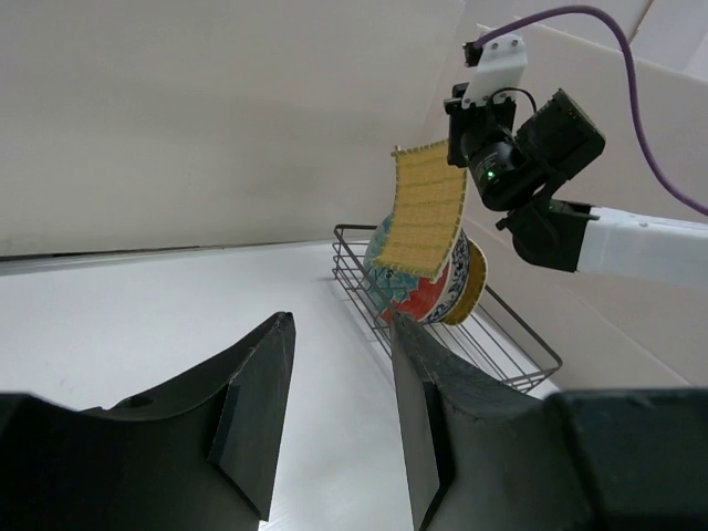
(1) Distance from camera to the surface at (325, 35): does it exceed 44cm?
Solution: yes
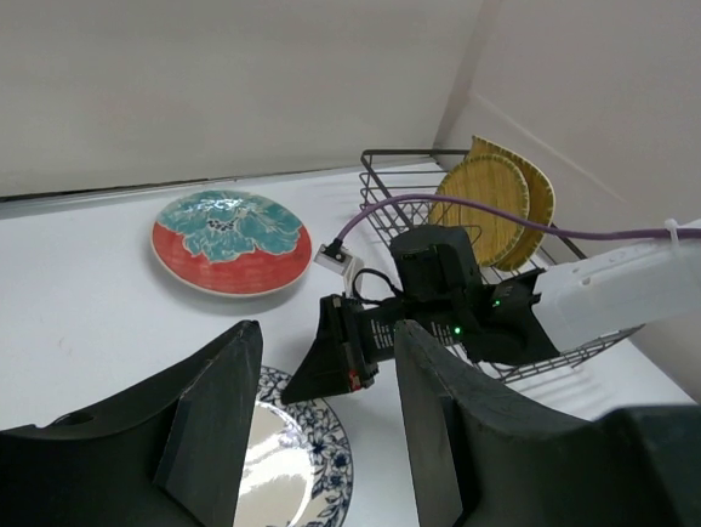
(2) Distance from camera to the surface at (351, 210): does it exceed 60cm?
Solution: yes
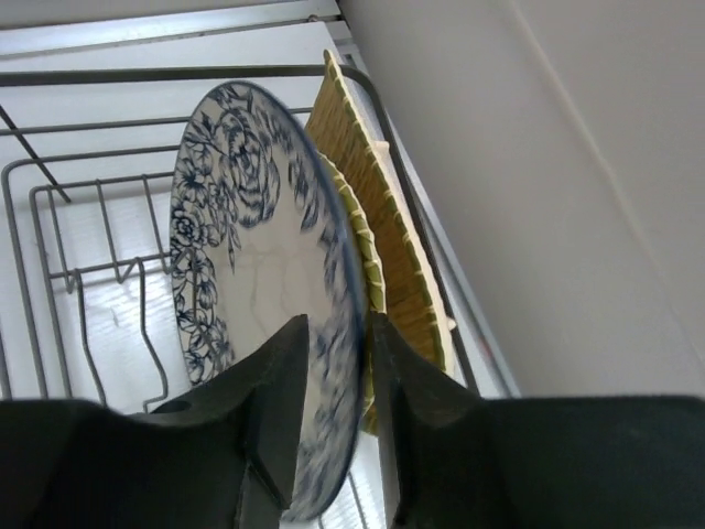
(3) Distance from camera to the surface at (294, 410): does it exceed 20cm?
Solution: no
